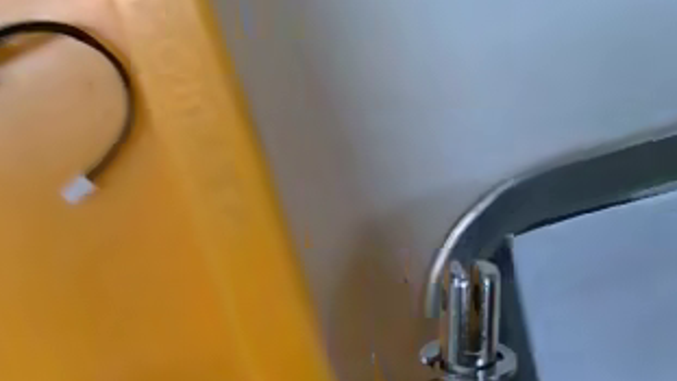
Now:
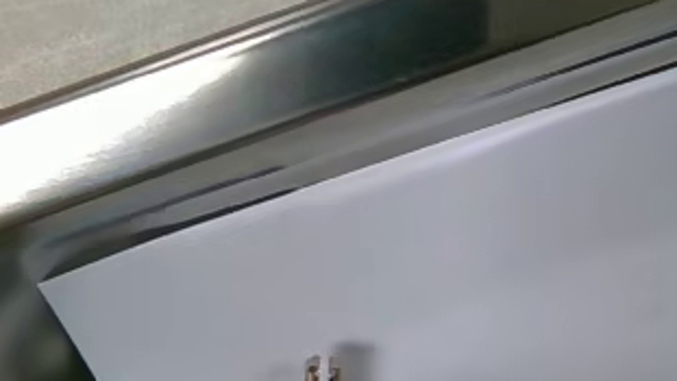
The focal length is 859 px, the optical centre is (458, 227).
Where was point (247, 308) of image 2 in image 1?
[597, 258]
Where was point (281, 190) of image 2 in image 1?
[624, 199]
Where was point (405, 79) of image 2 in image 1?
out of view
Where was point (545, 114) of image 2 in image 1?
out of view
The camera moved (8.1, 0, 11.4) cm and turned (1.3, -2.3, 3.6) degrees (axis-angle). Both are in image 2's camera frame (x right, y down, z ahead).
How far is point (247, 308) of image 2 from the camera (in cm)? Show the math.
In image 1: (597, 258)
Lens distortion: small
With the camera's turn undone = (597, 258) rotated by (-1.3, 2.3, -3.6) degrees = (635, 268)
Shift in x = 635 − 247 = 388 px
Pixels from centre = 635 − 458 = 177 px
Depth = (focal length × move right − pixels from centre × move ahead) ÷ shift = (859 × 8.1 − 177 × 11.4) ÷ 388 = (6957.9 − 2017.8) ÷ 388 = 4940.1 ÷ 388 = 12.7 cm
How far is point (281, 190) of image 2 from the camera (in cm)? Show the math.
In image 1: (624, 199)
Lens distortion: small
With the camera's turn undone = (624, 199) rotated by (-1.3, 2.3, -3.6) degrees = (658, 207)
Shift in x = 658 − 281 = 377 px
Pixels from centre = 658 − 458 = 200 px
Depth = (focal length × move right − pixels from centre × move ahead) ÷ shift = (859 × 8.1 − 200 × 11.4) ÷ 377 = (6957.9 − 2280) ÷ 377 = 4677.9 ÷ 377 = 12.4 cm
